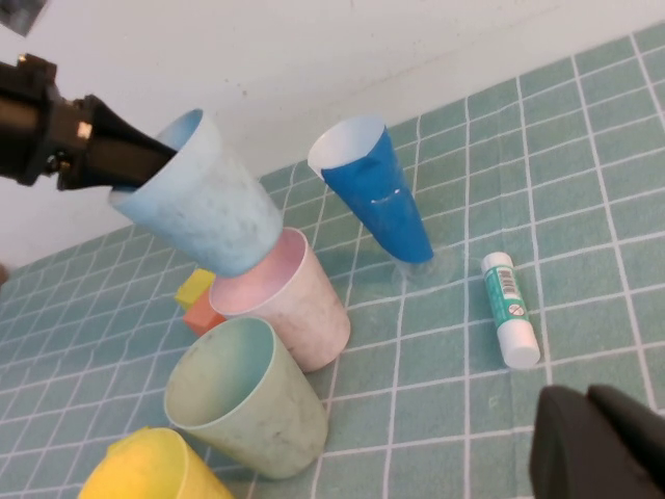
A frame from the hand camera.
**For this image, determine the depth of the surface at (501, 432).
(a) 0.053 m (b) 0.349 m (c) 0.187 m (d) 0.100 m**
b

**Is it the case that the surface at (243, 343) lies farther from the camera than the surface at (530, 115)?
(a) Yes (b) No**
b

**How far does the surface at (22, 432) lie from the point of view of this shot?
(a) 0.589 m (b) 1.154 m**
a

